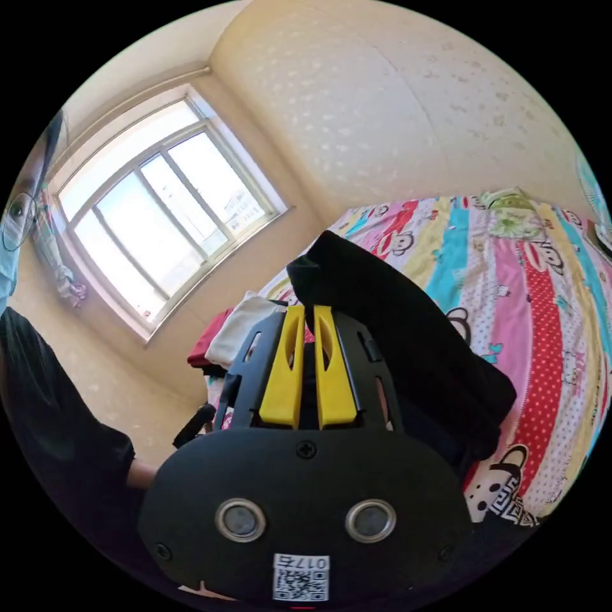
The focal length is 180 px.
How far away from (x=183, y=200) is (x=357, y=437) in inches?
84.57

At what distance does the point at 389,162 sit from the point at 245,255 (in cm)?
149.1

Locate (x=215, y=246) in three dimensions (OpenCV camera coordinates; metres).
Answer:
(-0.919, -0.679, 1.668)

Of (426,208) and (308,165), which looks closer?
(426,208)

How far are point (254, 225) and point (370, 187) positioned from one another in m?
1.256

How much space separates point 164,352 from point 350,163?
8.202 feet

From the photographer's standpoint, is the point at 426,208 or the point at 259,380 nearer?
the point at 259,380

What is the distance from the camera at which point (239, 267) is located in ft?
5.389

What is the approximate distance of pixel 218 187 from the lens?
4.940 ft

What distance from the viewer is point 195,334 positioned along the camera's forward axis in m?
1.613

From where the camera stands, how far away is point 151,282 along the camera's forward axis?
1.409m

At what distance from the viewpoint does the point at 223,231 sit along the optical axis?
5.447ft

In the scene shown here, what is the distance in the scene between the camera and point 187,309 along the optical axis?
4.997 feet

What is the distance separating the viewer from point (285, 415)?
0.060 meters

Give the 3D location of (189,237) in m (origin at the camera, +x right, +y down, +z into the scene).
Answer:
(-1.145, -0.746, 1.504)

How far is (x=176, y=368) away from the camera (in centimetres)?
158.2

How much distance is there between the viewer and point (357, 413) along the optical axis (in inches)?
2.41

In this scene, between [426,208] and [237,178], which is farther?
[237,178]

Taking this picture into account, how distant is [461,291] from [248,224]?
1.954 meters

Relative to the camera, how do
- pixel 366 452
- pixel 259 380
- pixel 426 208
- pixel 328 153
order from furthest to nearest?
pixel 328 153, pixel 426 208, pixel 259 380, pixel 366 452

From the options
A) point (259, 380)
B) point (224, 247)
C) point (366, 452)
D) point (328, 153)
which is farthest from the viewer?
point (224, 247)

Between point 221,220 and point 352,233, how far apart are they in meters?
1.354

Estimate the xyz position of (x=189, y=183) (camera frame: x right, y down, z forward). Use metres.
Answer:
(-1.166, -1.308, 1.336)
